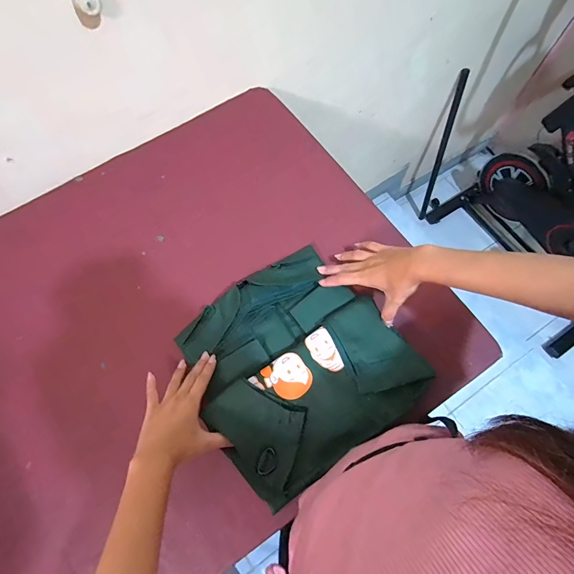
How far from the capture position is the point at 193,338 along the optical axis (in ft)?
1.589

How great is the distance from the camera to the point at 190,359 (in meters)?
0.479

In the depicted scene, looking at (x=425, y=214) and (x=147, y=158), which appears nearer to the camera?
(x=147, y=158)

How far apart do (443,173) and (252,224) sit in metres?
1.400

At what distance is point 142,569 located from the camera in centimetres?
27.9

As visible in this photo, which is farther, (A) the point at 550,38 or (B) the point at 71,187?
(A) the point at 550,38

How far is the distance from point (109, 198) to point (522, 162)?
141.0 cm

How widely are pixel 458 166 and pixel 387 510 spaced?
6.054 ft

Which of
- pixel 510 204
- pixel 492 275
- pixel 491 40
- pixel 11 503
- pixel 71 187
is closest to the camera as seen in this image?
pixel 492 275

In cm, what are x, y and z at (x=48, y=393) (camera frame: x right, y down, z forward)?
(-33.3, 14.9, 46.9)

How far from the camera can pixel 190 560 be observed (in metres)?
0.405

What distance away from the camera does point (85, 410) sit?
46.5 cm

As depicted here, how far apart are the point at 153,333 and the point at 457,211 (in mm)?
1537

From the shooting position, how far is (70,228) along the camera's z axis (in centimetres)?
55.2

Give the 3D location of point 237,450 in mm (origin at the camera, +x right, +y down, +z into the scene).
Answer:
(-61, 200, 411)

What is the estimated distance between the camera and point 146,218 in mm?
572

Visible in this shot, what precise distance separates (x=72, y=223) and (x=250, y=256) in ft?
0.977

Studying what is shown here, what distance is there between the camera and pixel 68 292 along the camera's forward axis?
0.507m

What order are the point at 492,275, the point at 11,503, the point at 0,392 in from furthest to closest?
the point at 0,392, the point at 11,503, the point at 492,275

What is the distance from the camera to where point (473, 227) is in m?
1.570

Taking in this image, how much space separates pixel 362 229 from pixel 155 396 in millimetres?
384

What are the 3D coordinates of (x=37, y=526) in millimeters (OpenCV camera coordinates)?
(-308, 295, 415)
